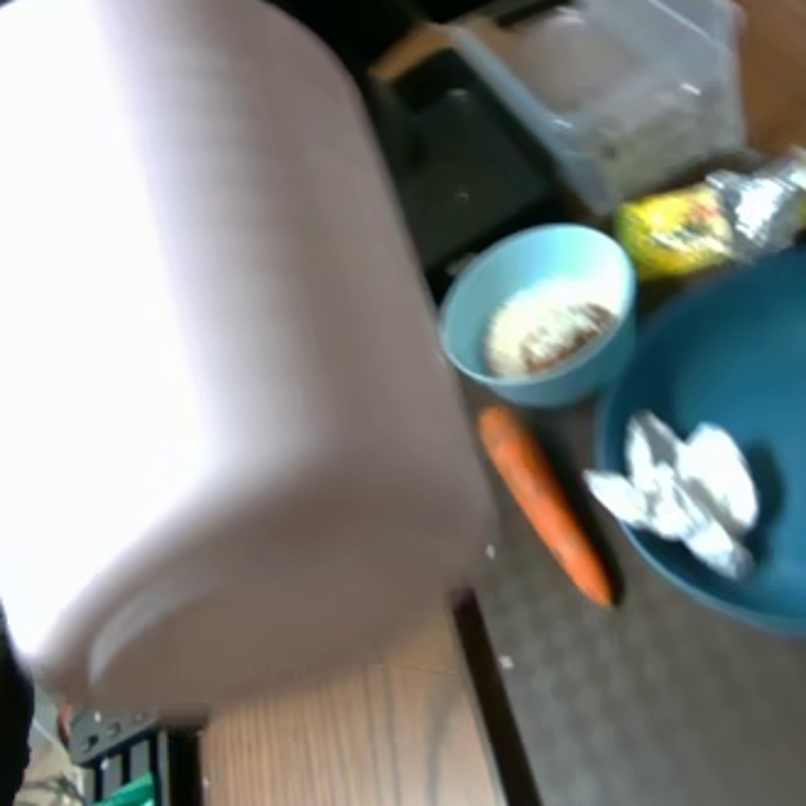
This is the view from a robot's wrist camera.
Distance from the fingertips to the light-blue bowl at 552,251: 0.436 m.
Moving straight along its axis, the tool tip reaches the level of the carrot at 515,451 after 0.321 m.
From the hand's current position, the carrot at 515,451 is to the right.
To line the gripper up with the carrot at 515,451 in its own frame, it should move 0.034 m right and 0.142 m down.
